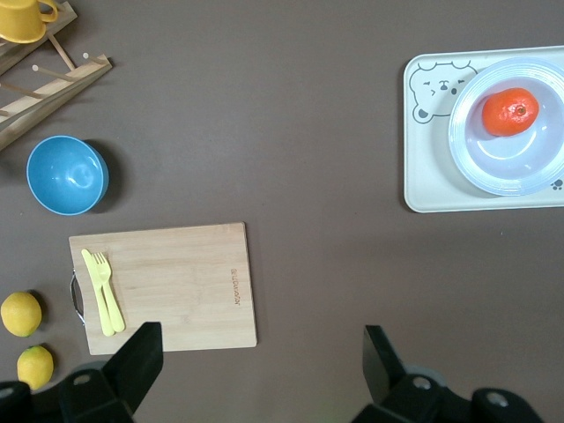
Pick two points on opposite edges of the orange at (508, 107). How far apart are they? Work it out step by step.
Actual size ≈ 7.1 cm
Opposite edges: (503, 91), (517, 133)
Size in pixels = √((517 - 503)² + (133 - 91)²) = 44 px
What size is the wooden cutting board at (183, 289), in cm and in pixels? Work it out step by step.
Actual size ≈ 32.3 cm
Opposite edges: (83, 297), (250, 284)
Size in pixels = √((250 - 83)² + (297 - 284)²) = 168 px
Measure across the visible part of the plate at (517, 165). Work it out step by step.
Actual size ≈ 22.5 cm
Opposite edges: (506, 60), (506, 195)
Size in pixels = 195 - 60 = 135 px
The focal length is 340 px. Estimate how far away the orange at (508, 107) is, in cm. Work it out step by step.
Distance = focal length × actual size / size in pixels = 340 × 7.1 / 44 = 54.9 cm
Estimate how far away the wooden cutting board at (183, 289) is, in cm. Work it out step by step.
Distance = focal length × actual size / size in pixels = 340 × 32.3 / 168 = 65.4 cm
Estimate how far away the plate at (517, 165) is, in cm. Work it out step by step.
Distance = focal length × actual size / size in pixels = 340 × 22.5 / 135 = 56.7 cm
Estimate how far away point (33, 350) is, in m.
0.654
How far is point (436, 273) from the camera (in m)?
0.624
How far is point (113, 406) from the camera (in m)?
0.086
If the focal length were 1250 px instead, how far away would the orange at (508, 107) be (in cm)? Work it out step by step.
Distance = focal length × actual size / size in pixels = 1250 × 7.1 / 44 = 201.7 cm
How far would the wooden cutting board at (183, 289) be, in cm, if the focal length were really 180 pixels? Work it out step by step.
Distance = focal length × actual size / size in pixels = 180 × 32.3 / 168 = 34.6 cm
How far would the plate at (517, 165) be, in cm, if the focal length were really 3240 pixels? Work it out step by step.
Distance = focal length × actual size / size in pixels = 3240 × 22.5 / 135 = 540.0 cm
